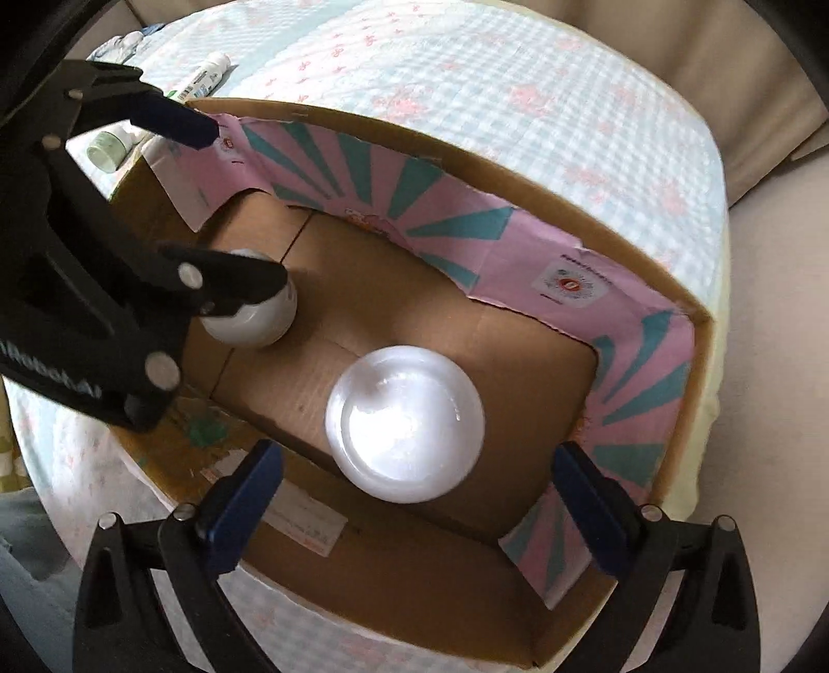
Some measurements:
Question: Looking at this photo, what's the depth of the small jar located at 259,324? (Unit: cm) Just the number.
Answer: 14.4

Question: Looking at this photo, what's the depth of the large jar located at 406,424? (Unit: cm) Just the number.
Answer: 12.7

Question: What does the large jar located at 406,424 measure across? (Unit: cm) Just the number.
Answer: 6.7

